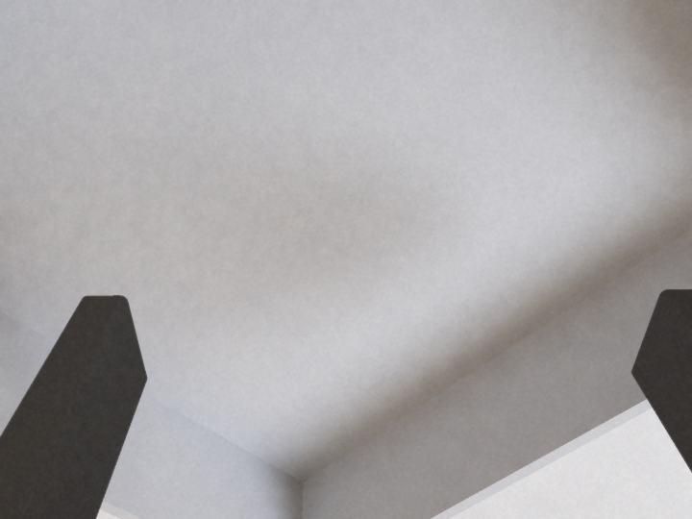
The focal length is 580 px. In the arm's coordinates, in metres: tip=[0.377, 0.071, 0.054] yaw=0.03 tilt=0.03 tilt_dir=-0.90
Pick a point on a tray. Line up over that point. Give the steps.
Tray: at (346, 235)
Spot straight below the gripper: (372, 205)
Offset right in the image ≈ -0.006 m
Offset up in the image ≈ -0.009 m
Image right, in the arm's axes = (cos(yaw), sin(yaw)) = (cos(0.03), sin(0.03)) = (1.000, 0.030)
Image up, in the arm's axes = (-sin(yaw), cos(yaw)) = (-0.030, 1.000)
Move = offset right * image right + offset up * image up = -0.006 * (1.000, 0.030) + (-0.009) * (-0.030, 1.000) = (-0.006, -0.009) m
Goal = tip + move = (0.377, 0.071) + (-0.006, -0.009) = (0.371, 0.062) m
Length of the move = sqrt((-0.006)^2 + (-0.009)^2) = 0.011 m
Lined up before moving (within 0.02 m)? 0.011 < 0.02, so yes
